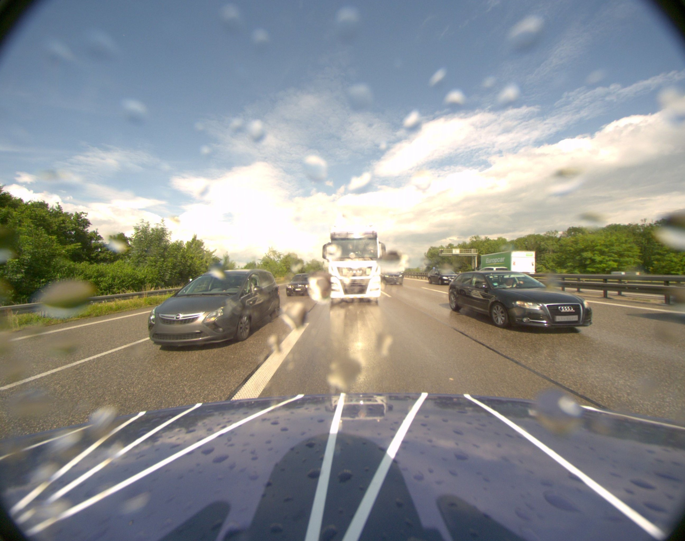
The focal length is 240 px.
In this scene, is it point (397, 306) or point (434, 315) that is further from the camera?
point (397, 306)

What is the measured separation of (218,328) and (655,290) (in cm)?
1402

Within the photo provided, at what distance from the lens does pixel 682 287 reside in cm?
574

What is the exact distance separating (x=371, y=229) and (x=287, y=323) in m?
7.71

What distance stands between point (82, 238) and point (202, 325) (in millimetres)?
23927

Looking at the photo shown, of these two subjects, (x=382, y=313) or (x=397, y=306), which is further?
(x=397, y=306)

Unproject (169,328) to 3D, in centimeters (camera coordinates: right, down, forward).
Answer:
(-321, 101, 443)

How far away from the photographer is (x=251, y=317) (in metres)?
5.85

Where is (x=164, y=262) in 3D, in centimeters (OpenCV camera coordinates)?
(-1362, -77, 1827)

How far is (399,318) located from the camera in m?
7.95

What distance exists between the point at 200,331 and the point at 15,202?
20.7 meters

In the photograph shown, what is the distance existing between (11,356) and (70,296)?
852cm

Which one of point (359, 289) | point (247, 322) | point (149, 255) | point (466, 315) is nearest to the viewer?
point (247, 322)

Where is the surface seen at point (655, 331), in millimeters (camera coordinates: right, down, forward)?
(7391, 1378, 5698)

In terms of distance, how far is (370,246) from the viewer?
516 inches

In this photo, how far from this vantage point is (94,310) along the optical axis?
10.0 metres

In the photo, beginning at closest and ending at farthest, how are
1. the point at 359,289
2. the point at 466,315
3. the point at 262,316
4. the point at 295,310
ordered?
the point at 262,316, the point at 466,315, the point at 295,310, the point at 359,289

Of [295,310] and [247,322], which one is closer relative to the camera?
[247,322]

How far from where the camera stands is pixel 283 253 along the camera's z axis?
65.7 metres

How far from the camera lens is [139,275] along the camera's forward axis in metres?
15.8

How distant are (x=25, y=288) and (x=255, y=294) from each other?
12.5 meters

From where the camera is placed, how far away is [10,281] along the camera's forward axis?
32.3 feet

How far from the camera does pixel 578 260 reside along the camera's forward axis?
4338cm
